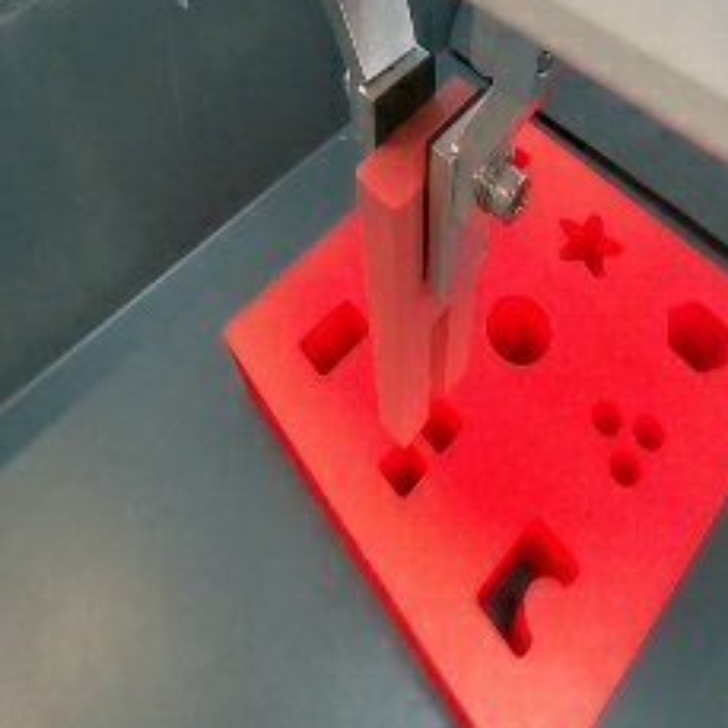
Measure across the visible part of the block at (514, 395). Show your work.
Real size ≈ 22.8 cm
Edge pixels: (370, 579), (653, 219)
Size in pixels = sqrt((653 - 370)^2 + (579 - 219)^2) = 458 px
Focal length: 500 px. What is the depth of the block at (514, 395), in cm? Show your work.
Depth = focal length * real size / size in pixels = 500 * 22.8 / 458 = 24.9 cm
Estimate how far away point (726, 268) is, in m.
0.342
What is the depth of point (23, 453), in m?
0.311
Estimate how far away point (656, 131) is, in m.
0.365
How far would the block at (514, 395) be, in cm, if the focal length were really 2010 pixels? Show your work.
Depth = focal length * real size / size in pixels = 2010 * 22.8 / 458 = 100.1 cm
